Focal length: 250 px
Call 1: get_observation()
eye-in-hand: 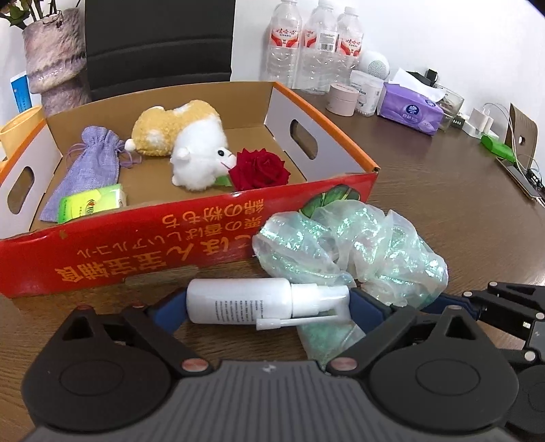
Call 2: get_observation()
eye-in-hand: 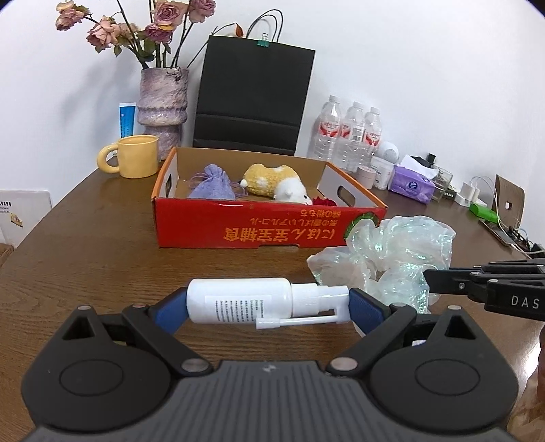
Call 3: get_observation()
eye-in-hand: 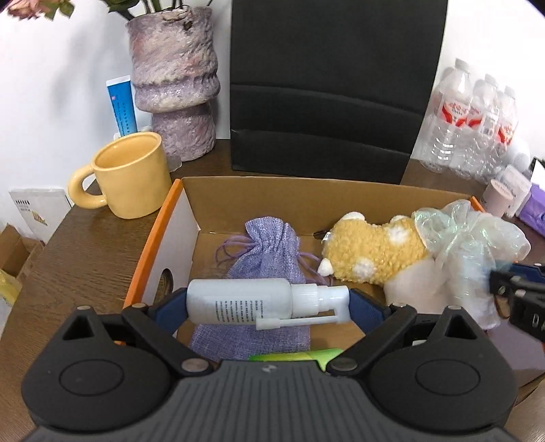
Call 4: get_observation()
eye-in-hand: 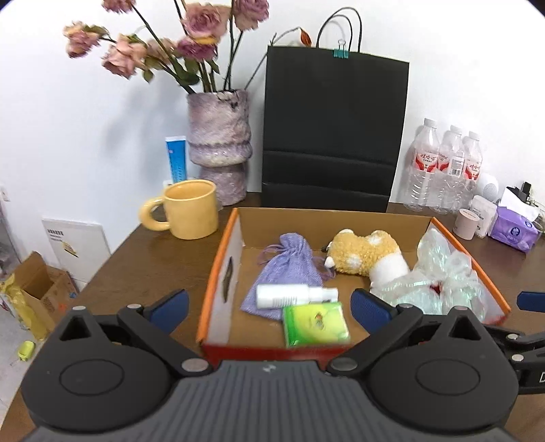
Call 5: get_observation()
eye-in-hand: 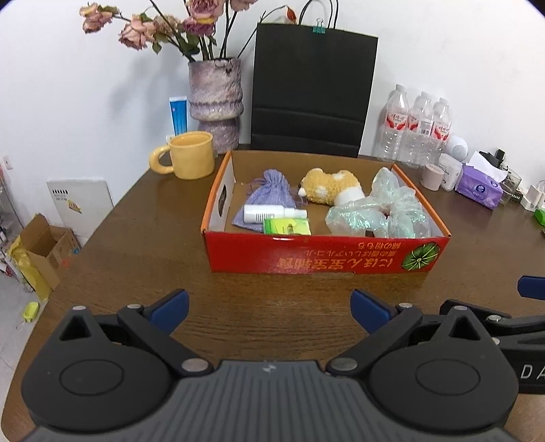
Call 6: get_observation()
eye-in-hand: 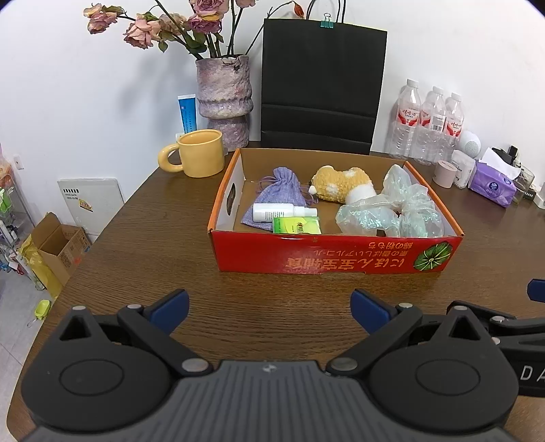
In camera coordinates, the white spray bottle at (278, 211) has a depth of 370 mm.
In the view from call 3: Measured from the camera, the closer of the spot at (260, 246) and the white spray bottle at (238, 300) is the white spray bottle at (238, 300).
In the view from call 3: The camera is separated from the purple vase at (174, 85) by 279 mm.
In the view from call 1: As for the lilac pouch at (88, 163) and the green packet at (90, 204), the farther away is the lilac pouch.
